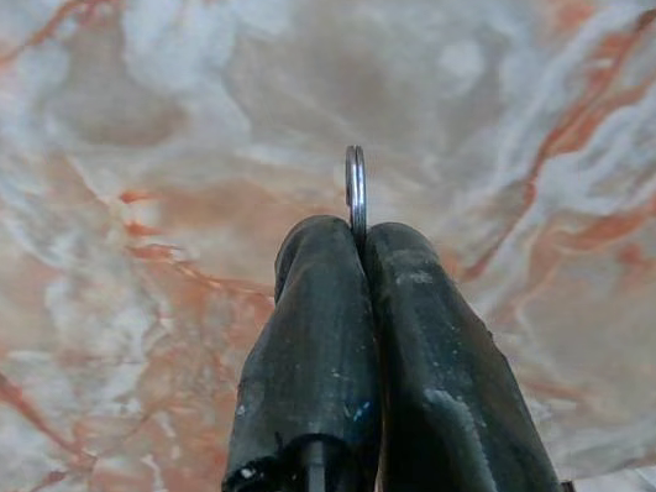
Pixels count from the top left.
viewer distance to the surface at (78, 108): 0.28 m.
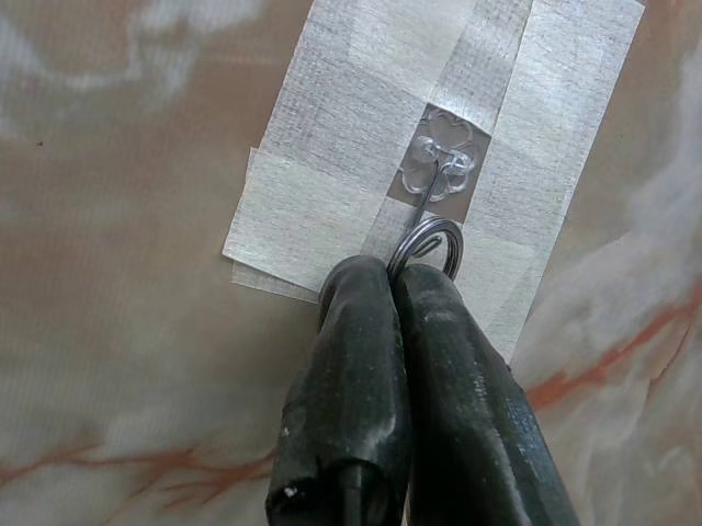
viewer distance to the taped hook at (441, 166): 0.12 m.
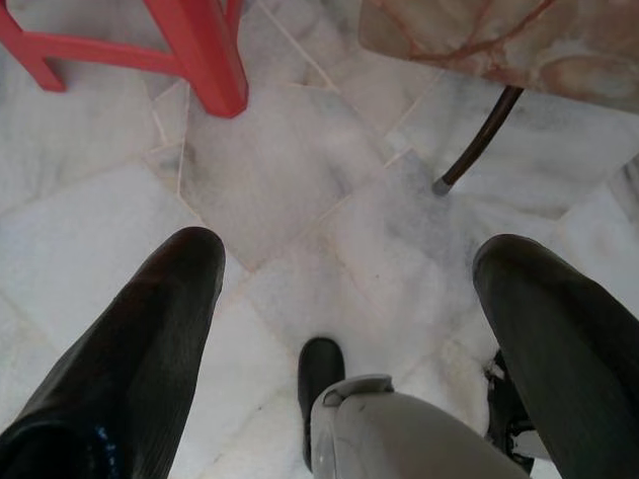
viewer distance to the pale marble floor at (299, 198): 0.66 m.
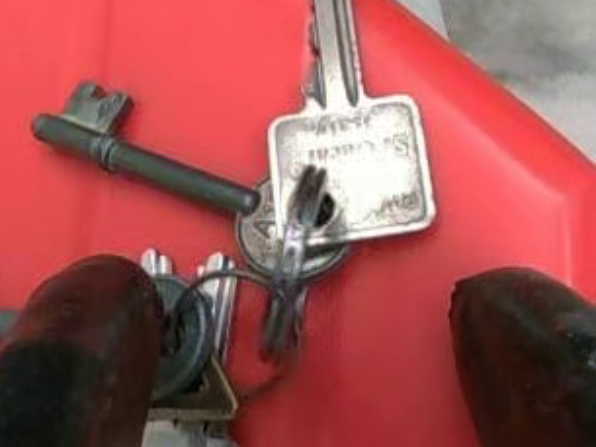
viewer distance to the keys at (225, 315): 0.12 m.
